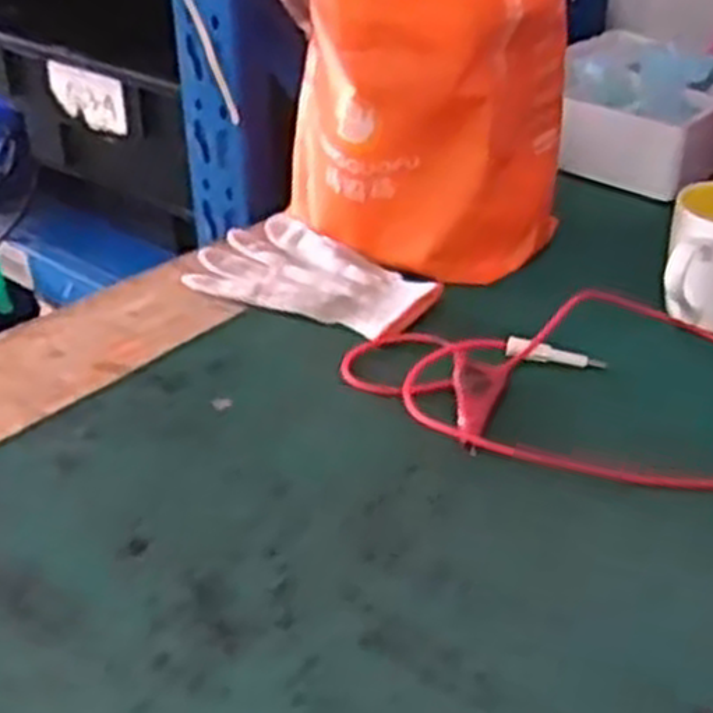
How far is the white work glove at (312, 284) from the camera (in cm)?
81.6
